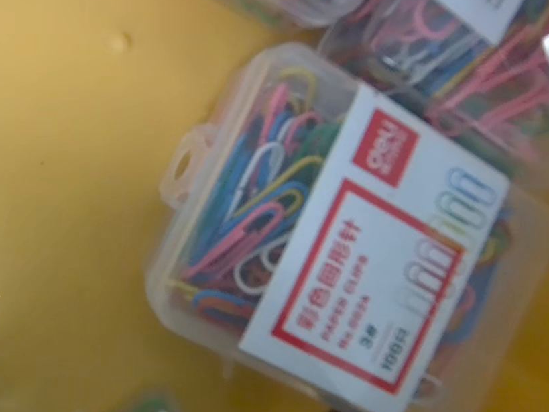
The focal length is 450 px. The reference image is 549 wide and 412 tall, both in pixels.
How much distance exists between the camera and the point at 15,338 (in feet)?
0.284

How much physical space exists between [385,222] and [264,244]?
0.023 meters

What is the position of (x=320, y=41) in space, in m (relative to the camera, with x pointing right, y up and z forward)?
(0.009, 0.034, 0.105)

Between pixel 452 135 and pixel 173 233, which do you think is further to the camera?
pixel 452 135

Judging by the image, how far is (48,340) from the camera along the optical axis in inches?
3.53

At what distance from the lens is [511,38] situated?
0.335 ft

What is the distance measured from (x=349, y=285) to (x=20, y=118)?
0.070 m

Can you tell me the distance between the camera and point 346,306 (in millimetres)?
90

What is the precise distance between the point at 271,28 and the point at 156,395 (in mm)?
79

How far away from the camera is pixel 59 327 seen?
3.55 inches

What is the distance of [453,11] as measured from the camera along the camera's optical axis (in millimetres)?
92

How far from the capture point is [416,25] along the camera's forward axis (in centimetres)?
9.2

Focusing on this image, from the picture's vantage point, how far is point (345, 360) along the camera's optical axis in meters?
0.091

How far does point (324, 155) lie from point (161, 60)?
0.125ft

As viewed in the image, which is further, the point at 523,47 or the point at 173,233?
the point at 523,47

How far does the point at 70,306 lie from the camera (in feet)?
0.297

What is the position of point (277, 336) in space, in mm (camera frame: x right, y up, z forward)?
(-1, -21, 84)

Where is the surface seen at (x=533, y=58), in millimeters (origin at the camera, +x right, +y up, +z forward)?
(47, 27, 106)

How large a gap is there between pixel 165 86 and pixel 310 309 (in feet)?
0.164

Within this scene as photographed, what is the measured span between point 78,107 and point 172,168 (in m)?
0.023
